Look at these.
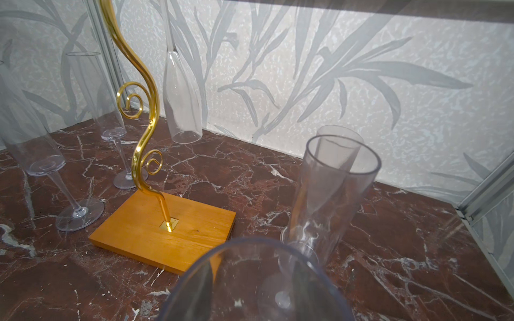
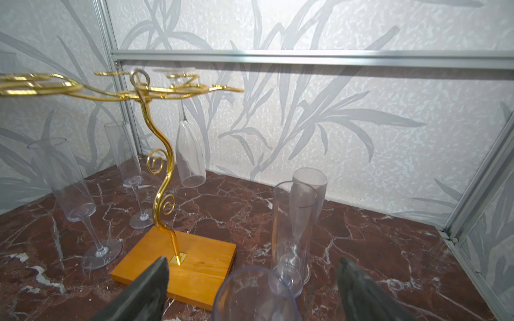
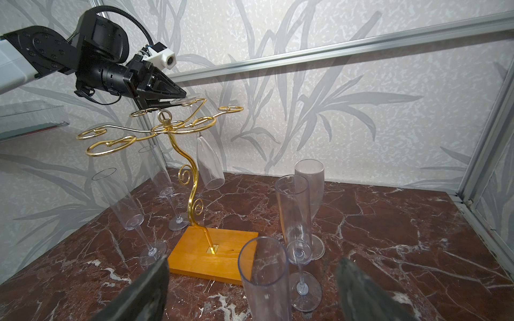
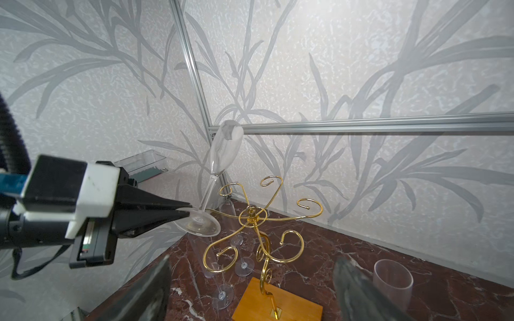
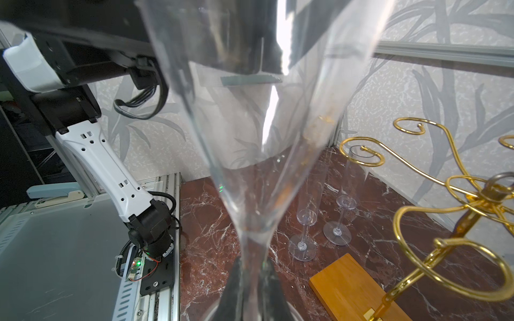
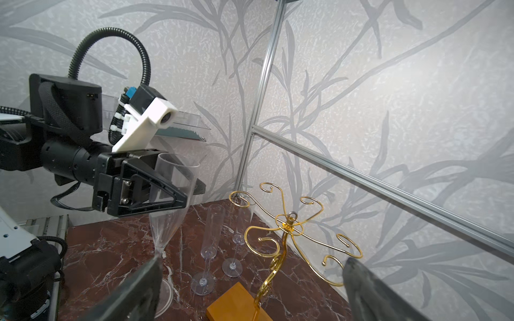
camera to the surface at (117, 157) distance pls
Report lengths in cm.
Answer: 22.0
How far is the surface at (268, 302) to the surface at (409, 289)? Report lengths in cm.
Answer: 41.5
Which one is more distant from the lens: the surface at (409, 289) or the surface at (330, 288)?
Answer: surface at (330, 288)
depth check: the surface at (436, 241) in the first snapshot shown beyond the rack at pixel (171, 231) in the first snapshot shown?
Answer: yes
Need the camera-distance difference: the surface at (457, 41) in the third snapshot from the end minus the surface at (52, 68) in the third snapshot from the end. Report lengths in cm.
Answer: -17.3
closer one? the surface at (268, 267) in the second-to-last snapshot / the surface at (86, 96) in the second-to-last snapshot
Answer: surface at (268, 267) in the second-to-last snapshot
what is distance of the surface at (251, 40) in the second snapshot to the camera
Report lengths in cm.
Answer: 53.4
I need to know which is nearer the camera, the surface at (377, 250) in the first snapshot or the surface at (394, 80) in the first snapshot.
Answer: surface at (377, 250) in the first snapshot
